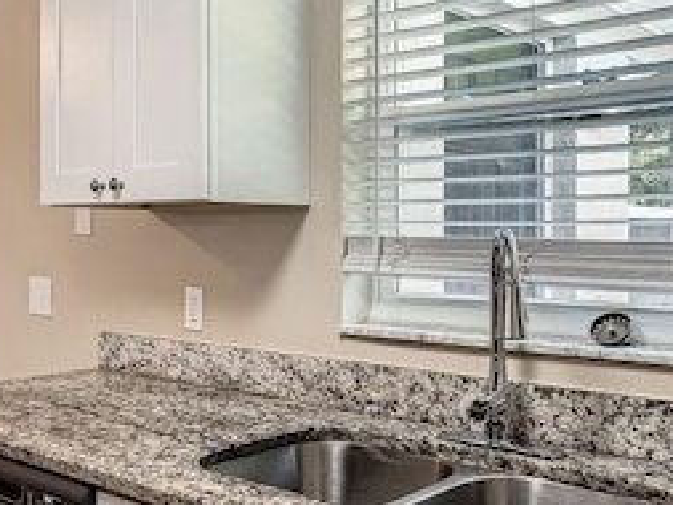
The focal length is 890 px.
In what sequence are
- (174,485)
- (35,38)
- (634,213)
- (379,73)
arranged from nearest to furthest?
(174,485) < (634,213) < (379,73) < (35,38)

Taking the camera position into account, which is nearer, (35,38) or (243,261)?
(243,261)

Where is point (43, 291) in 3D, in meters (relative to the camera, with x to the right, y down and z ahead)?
(-0.92, 0.12, 2.81)

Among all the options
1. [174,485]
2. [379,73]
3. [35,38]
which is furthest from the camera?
[35,38]

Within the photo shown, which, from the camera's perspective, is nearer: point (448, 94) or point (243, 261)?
point (448, 94)

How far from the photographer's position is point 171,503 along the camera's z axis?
4.33 feet

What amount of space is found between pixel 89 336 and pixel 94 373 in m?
0.22

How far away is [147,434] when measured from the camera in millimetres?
1681

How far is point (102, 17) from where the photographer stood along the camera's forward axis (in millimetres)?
2039

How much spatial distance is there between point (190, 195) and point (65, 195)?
1.55 ft

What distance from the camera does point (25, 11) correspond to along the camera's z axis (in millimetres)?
2873

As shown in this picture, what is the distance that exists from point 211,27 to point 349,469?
933 mm

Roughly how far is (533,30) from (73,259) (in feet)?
5.27

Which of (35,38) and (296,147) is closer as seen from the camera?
(296,147)

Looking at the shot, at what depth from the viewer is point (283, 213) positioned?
2.11m

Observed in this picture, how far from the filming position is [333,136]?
6.61 ft

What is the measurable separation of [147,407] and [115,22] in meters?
0.86

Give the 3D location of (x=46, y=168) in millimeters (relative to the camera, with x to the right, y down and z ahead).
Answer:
(-717, -207, 2212)

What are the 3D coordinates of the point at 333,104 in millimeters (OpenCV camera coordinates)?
(-6, -333, 2013)

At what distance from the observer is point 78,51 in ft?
6.93

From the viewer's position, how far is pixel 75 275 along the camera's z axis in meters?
2.70

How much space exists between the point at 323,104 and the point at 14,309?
1.48 metres

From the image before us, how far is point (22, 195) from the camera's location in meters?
2.90
